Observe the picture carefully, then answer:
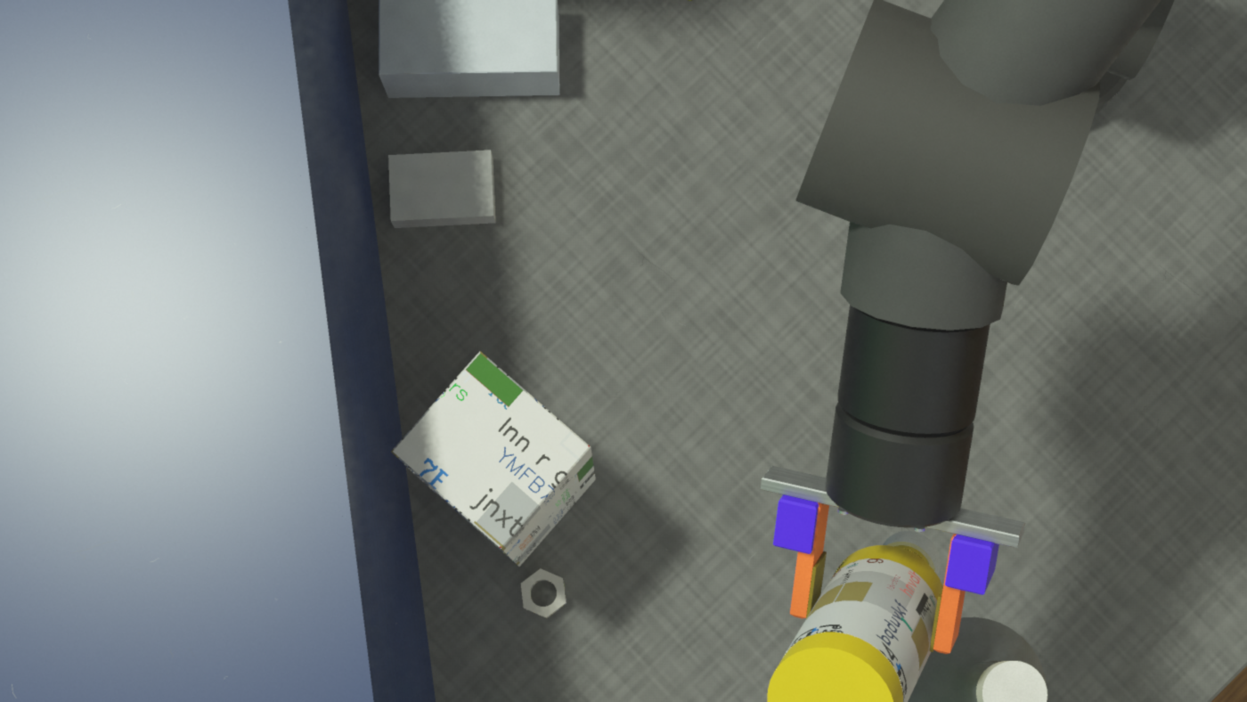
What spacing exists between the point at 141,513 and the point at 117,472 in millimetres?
22

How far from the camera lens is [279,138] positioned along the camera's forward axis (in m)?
0.991

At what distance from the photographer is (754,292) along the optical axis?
4.251 feet

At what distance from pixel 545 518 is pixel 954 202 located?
41.7 cm

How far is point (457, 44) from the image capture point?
4.150ft

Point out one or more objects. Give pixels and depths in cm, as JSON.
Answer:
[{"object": "bottle", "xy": [866, 628], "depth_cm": 88.9}, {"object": "box", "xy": [498, 458], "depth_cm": 109.0}]

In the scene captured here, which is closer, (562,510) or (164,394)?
(164,394)

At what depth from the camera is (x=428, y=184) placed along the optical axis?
50.58 inches

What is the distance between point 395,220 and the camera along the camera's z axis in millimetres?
1281

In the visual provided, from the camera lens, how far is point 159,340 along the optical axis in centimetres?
97.7

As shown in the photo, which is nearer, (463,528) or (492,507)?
(492,507)

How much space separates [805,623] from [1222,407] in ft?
1.568

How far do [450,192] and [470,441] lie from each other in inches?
9.55

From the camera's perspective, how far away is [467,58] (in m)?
1.264

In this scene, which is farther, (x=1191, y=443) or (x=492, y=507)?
(x=1191, y=443)

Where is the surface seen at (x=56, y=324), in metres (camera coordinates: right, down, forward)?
(-0.266, -0.012, 0.978)

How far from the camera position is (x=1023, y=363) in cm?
128.9

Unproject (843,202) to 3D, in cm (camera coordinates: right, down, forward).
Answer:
(9.0, -6.0, 84.9)
